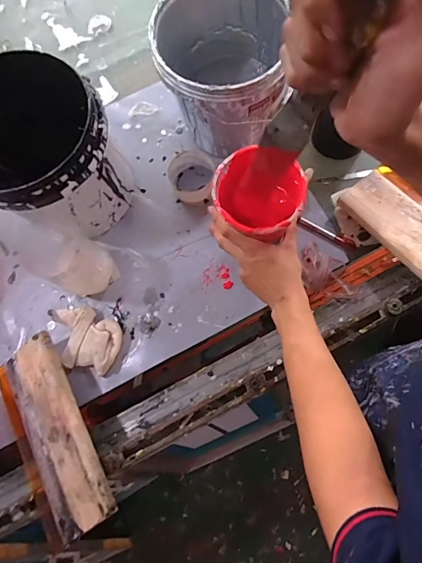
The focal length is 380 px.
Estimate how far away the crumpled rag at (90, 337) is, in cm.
61.2
